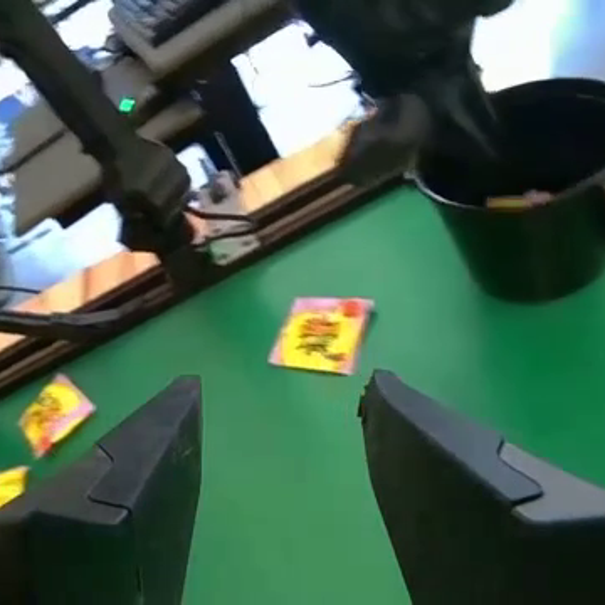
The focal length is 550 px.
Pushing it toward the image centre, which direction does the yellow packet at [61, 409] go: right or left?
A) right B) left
A)

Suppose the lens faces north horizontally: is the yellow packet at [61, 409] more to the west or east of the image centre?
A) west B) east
A)

